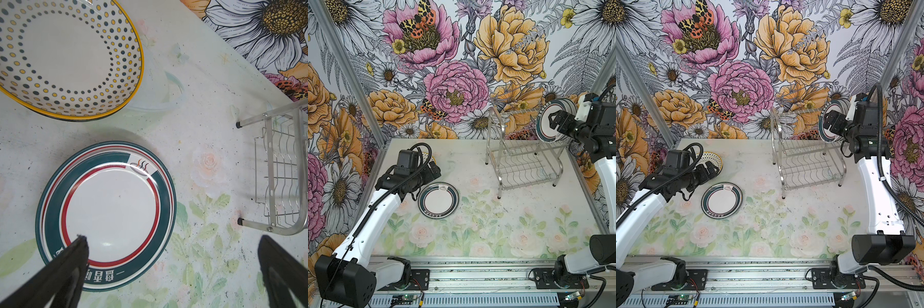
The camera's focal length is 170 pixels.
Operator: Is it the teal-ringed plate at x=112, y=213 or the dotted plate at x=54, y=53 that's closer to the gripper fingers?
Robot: The teal-ringed plate
